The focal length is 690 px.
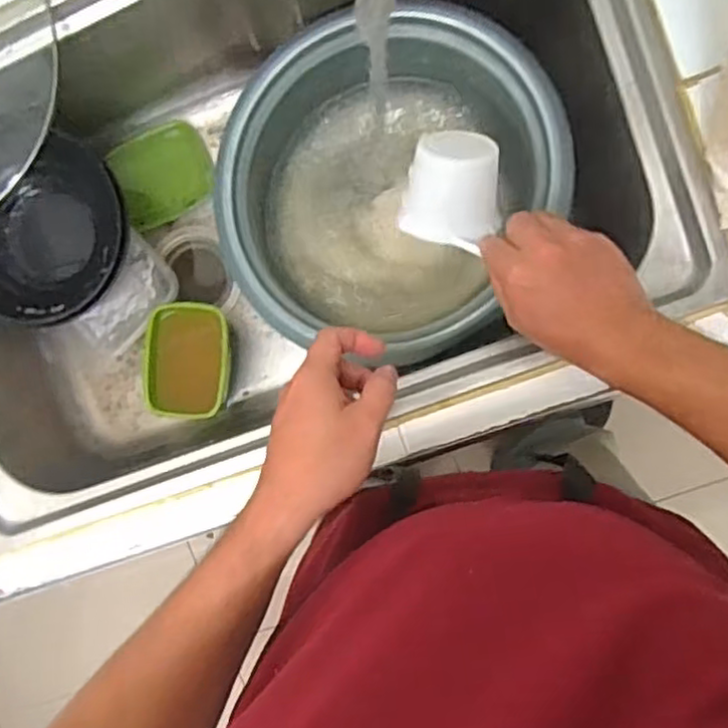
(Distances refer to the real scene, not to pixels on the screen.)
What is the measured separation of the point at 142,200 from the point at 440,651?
2.064ft

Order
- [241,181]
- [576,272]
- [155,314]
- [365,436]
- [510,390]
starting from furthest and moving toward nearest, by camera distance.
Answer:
[155,314] > [241,181] > [510,390] > [576,272] > [365,436]

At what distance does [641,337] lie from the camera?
0.46 m

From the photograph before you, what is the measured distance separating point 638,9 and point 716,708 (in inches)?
19.76

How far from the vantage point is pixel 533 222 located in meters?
0.51

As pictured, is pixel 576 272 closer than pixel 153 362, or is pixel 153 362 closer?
pixel 576 272

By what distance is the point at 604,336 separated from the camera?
46.7cm

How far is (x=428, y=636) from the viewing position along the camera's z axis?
0.27 meters

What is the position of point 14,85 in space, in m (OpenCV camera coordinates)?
(-0.284, -0.222, 0.568)

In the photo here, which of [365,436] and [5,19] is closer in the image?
[365,436]

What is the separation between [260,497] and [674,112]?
0.41 meters

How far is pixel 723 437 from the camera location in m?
0.41

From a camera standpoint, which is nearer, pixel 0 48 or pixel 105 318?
pixel 0 48

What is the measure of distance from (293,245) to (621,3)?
33.0 centimetres

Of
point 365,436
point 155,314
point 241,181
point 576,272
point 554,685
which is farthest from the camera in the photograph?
point 155,314

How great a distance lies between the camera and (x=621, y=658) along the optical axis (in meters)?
0.25

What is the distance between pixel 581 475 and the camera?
45.8 centimetres

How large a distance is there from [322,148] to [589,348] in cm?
37.4

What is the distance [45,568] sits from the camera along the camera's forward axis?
1.934 ft

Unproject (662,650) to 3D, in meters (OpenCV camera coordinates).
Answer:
(0.110, 0.107, 0.255)

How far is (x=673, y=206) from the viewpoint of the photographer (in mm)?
562

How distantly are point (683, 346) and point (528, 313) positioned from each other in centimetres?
9.7

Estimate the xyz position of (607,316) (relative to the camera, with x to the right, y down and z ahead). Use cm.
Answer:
(15.4, -2.7, 46.8)
